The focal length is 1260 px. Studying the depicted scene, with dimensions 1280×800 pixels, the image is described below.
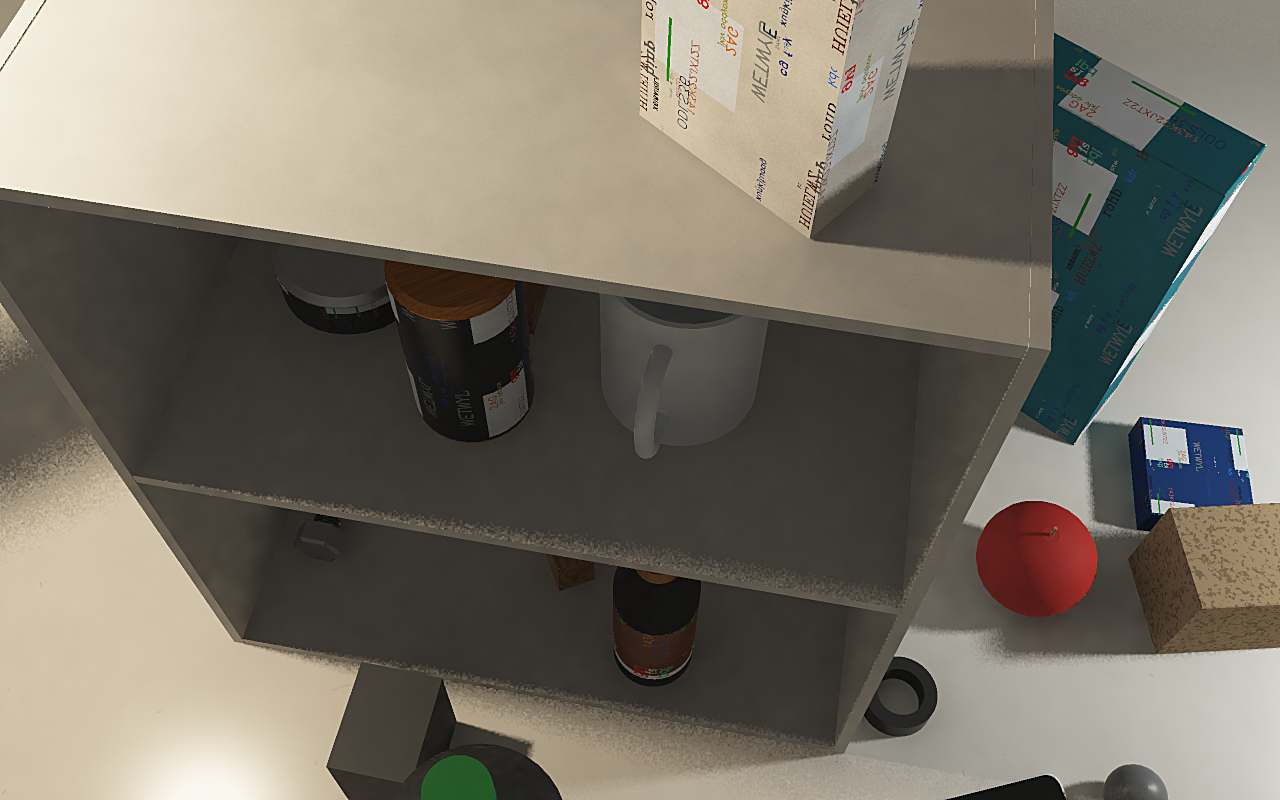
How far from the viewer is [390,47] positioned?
520mm

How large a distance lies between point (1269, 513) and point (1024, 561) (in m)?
0.17

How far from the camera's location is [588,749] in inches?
33.27

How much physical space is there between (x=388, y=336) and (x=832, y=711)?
0.39 metres

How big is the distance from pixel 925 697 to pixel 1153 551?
0.20 meters

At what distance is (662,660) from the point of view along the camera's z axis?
0.82 m

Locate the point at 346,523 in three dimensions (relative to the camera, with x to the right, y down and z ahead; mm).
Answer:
(-215, 91, 924)

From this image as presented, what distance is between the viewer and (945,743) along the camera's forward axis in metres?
0.85

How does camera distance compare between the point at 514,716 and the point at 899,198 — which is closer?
the point at 899,198

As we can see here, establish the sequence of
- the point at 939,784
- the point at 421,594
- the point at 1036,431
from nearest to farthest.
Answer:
the point at 939,784, the point at 421,594, the point at 1036,431

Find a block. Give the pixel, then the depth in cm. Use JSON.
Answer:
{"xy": [389, 730], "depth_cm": 76.5}

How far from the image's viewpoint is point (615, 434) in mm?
695

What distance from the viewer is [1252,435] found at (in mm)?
985

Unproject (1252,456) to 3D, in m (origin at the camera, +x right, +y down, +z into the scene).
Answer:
(0.474, 0.044, 0.975)

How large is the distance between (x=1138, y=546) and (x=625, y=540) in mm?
443

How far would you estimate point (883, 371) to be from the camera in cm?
72.0

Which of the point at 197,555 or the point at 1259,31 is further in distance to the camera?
the point at 1259,31

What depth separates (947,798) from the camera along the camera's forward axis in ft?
2.70
